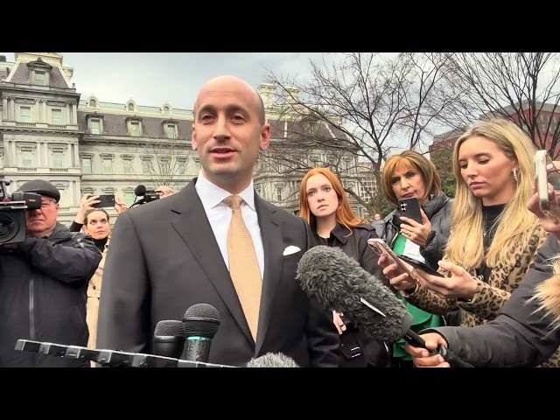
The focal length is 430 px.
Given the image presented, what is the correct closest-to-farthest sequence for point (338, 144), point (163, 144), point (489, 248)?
point (489, 248) → point (338, 144) → point (163, 144)

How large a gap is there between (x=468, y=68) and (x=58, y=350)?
12264 mm

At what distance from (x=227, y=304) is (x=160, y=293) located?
0.26 metres

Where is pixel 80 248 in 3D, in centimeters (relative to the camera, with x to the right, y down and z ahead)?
(-164, 31, 355)

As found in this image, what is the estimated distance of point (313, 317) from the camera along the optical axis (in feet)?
6.56

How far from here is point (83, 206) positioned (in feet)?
15.5

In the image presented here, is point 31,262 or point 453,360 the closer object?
point 453,360

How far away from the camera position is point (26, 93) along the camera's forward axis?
1312 inches

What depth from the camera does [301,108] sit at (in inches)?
583

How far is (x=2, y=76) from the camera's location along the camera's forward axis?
1465 inches

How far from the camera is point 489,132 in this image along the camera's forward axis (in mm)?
2545

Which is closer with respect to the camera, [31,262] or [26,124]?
[31,262]

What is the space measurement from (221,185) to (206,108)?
1.08 feet

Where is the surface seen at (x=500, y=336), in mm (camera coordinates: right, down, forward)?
(928, 533, 1820)

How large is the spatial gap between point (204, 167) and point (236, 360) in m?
0.79

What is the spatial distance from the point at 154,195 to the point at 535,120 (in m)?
10.7

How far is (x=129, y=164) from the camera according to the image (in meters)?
36.2

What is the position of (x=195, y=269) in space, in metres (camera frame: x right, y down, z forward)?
(-0.33, 0.23, 1.70)

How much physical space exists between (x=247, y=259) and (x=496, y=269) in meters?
1.39

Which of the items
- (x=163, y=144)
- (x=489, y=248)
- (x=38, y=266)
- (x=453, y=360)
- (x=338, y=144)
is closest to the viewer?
(x=453, y=360)

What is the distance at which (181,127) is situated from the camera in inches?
1342

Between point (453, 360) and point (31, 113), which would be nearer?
point (453, 360)

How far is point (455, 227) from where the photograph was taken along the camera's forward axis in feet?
9.00
